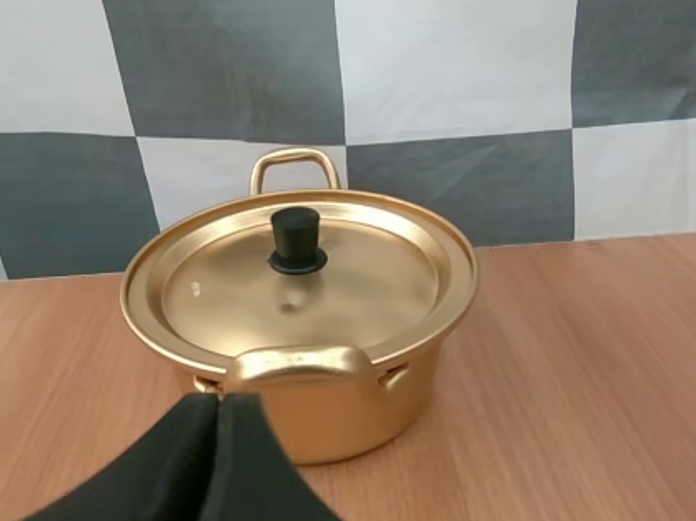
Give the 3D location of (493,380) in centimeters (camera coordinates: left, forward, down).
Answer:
(-7.5, 34.6, 6.3)

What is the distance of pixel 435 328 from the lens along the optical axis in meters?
0.268

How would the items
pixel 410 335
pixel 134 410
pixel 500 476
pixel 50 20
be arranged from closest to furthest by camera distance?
1. pixel 410 335
2. pixel 500 476
3. pixel 134 410
4. pixel 50 20

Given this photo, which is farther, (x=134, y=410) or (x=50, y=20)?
(x=50, y=20)

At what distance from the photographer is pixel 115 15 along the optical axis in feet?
1.404

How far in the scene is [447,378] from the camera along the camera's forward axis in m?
0.347

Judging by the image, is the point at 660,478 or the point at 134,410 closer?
the point at 660,478

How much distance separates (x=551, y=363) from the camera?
1.179ft

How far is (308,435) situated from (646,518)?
14.2 centimetres

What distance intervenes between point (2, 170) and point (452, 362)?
373mm

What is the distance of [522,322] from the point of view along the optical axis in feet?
1.283

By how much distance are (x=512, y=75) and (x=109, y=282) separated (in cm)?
31.3

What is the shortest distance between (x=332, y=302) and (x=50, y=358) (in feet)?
0.635

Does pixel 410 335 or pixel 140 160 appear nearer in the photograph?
pixel 410 335

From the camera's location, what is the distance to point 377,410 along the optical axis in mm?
280

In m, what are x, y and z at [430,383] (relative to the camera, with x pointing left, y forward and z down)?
(-0.038, 0.312, 0.058)

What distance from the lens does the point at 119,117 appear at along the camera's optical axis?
45.8cm

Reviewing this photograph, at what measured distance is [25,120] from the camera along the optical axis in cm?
46.6

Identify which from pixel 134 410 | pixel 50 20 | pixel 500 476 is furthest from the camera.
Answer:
pixel 50 20

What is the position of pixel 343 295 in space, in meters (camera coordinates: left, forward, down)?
(0.002, 0.293, 0.016)

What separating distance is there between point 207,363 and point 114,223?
29.0 cm

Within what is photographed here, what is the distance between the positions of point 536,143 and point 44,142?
361mm

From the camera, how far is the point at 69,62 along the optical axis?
17.45 inches
